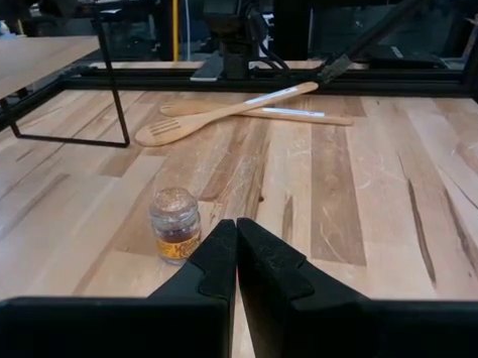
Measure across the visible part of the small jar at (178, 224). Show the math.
Real size ≈ 4.0 cm
Endpoints: (152, 229), (200, 220)
Size in the image = √((200 - 152)² + (229 - 220)²) = 49 px
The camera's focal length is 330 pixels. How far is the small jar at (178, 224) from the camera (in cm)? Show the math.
Distance from the camera = focal length × real size / size in the image = 330 × 4.0 / 49 = 26.9 cm
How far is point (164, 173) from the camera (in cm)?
40.0
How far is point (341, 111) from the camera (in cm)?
49.7
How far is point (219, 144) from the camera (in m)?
0.446
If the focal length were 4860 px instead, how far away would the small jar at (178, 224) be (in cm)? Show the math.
Distance from the camera = focal length × real size / size in the image = 4860 × 4.0 / 49 = 396.7 cm
